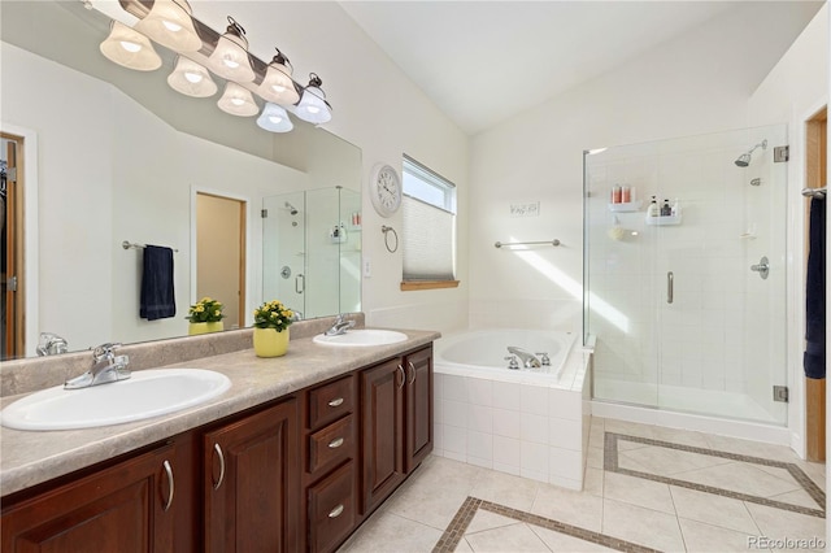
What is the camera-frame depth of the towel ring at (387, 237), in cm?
262.7
